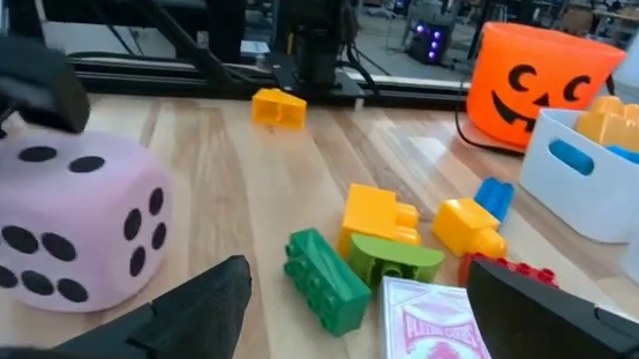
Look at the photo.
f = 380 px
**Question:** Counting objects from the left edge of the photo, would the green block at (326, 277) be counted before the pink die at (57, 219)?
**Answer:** No.

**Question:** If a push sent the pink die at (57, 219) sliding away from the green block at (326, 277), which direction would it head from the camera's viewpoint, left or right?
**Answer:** Left.

